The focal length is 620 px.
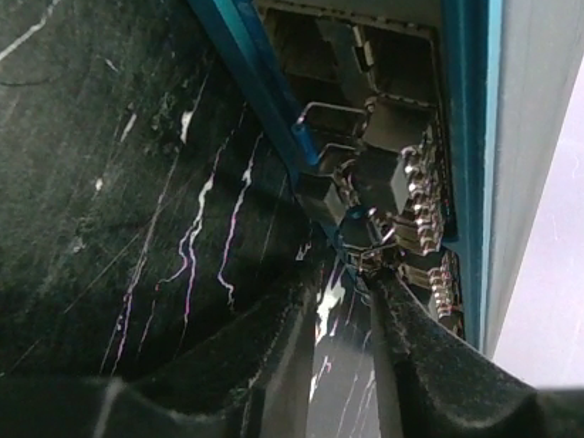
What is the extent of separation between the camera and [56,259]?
0.078 metres

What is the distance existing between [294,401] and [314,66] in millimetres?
68

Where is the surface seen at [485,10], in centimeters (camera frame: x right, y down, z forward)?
(2.0, -2.1, 6.1)

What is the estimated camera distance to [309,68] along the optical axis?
92mm

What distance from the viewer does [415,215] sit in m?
0.105

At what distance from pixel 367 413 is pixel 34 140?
228mm

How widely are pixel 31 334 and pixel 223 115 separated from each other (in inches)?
1.76

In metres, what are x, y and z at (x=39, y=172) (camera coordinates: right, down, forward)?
(-0.028, -0.005, 0.072)

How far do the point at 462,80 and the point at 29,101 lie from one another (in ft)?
0.161

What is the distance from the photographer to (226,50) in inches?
3.60

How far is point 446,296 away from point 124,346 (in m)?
0.087

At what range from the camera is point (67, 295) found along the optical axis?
0.268 ft

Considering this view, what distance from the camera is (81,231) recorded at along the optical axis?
80 millimetres

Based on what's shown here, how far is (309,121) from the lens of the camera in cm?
10.6

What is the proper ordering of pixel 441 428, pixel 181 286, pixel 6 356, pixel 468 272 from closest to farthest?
pixel 441 428 → pixel 6 356 → pixel 181 286 → pixel 468 272

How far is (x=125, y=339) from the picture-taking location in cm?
9.6

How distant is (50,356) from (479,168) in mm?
66

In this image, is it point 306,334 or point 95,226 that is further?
point 306,334

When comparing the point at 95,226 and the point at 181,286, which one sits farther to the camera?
the point at 181,286

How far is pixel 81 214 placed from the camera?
7.9 cm

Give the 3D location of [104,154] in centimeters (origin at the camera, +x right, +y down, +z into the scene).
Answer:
(-2.3, -0.8, 8.0)

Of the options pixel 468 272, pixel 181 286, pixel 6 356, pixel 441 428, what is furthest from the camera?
pixel 468 272
